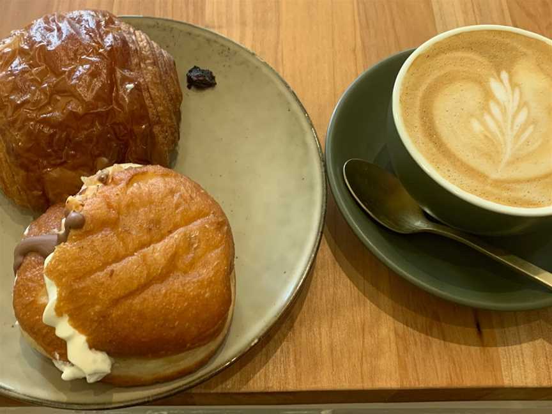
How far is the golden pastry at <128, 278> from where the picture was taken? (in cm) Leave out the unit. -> 33.7
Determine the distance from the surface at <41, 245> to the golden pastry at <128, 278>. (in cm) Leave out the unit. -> 4.5
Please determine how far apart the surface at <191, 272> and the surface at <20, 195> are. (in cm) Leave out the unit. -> 10.0
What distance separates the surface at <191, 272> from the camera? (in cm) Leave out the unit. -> 34.7
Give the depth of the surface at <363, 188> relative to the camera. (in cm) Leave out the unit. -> 38.5
